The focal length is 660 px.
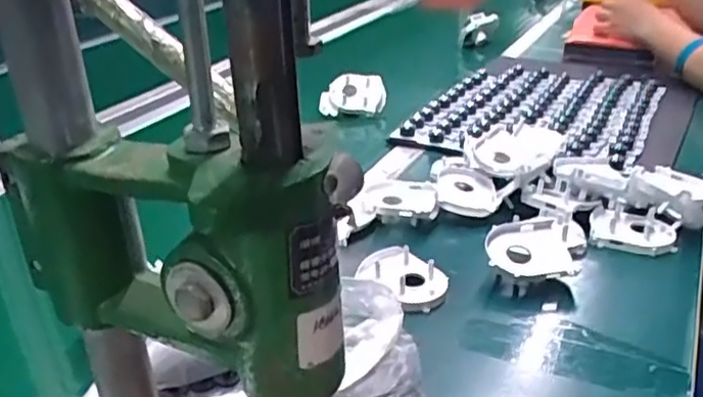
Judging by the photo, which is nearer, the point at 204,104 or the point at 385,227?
the point at 204,104

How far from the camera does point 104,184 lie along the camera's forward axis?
0.26 metres

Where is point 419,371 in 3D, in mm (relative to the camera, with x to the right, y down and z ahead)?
(50, 128, 491)

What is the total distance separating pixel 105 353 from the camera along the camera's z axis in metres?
0.32

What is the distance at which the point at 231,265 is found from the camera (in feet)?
0.78

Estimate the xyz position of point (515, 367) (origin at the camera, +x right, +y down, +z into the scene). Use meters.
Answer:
(0.129, 0.133, 0.522)

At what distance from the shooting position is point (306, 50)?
0.24m

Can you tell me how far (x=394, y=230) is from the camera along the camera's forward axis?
71.1 centimetres

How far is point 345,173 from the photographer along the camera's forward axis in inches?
12.90

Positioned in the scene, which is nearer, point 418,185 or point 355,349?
point 355,349

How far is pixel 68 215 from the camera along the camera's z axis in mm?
282

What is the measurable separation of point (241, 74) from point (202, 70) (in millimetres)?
24

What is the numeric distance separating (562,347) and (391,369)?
0.15 meters

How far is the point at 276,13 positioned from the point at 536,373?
1.306ft

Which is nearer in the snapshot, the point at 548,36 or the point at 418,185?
the point at 418,185

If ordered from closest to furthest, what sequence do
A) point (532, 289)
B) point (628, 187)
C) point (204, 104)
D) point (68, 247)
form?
1. point (204, 104)
2. point (68, 247)
3. point (532, 289)
4. point (628, 187)

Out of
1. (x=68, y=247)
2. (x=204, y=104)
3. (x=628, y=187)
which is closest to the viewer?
(x=204, y=104)

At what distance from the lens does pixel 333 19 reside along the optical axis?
185.0 centimetres

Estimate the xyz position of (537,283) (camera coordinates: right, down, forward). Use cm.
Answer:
(16.9, 7.8, 60.2)

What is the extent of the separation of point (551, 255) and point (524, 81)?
490 millimetres

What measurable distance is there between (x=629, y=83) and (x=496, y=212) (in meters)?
0.47

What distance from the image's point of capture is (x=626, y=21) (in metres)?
1.10

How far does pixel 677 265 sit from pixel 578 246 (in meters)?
0.09
